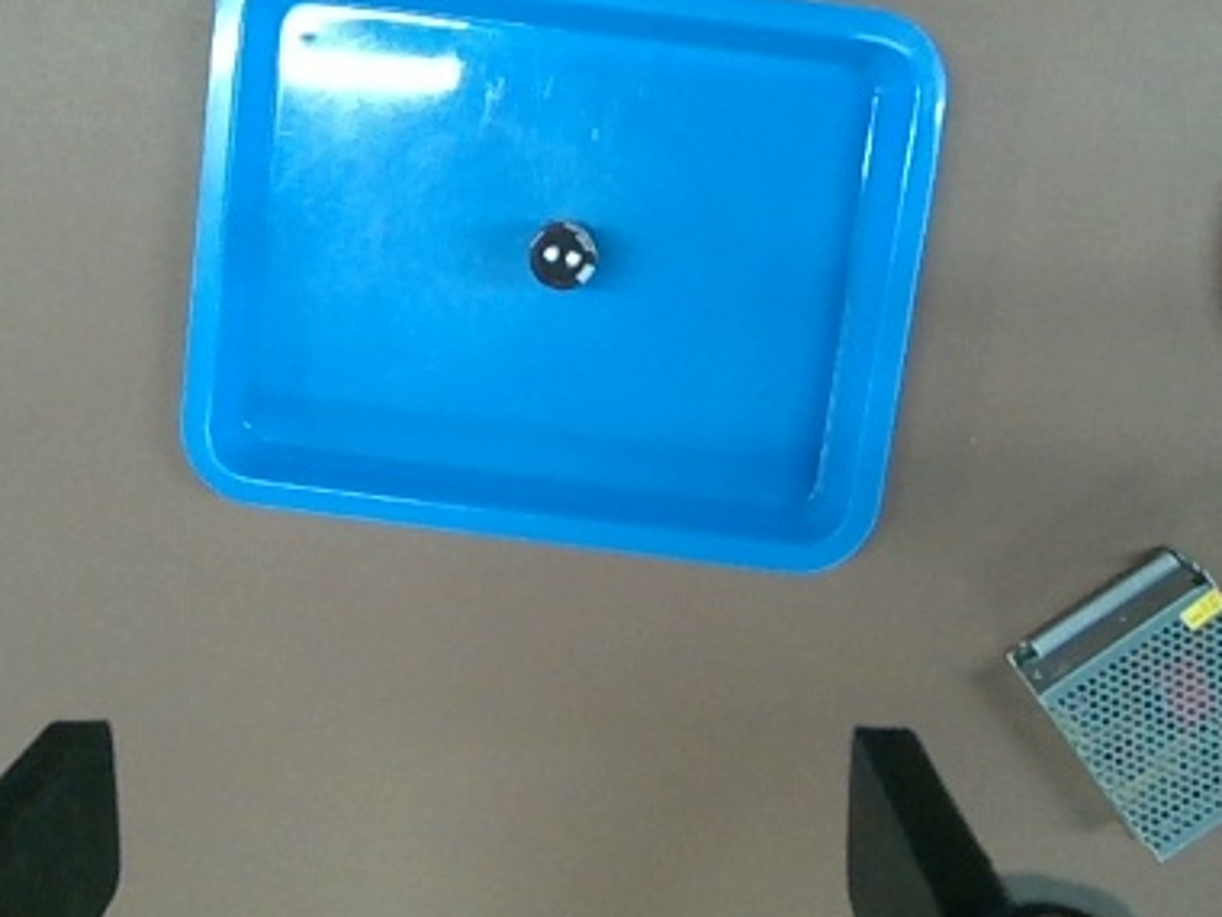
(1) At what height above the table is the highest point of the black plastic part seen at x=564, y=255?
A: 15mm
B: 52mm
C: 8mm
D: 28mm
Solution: B
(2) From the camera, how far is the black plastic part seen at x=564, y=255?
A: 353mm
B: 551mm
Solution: B
